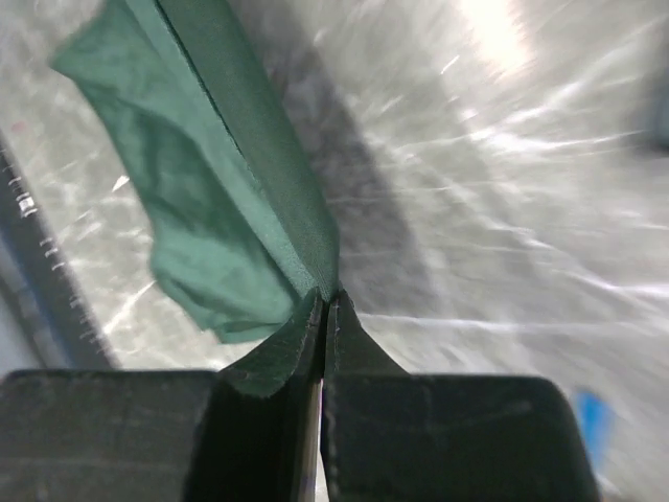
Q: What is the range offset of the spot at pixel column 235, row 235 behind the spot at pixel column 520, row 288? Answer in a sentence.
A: It's 50 mm deeper.
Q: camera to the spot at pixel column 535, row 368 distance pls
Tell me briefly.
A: 239 mm.
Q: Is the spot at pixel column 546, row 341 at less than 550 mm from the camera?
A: Yes
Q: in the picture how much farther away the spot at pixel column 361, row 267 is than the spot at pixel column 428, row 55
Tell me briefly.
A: 44 mm behind.
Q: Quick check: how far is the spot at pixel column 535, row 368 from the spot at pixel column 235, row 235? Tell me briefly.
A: approx 207 mm
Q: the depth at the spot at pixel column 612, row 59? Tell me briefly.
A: Looks like 191 mm.
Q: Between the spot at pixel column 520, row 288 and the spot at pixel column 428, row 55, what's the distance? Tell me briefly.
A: Roughly 138 mm.
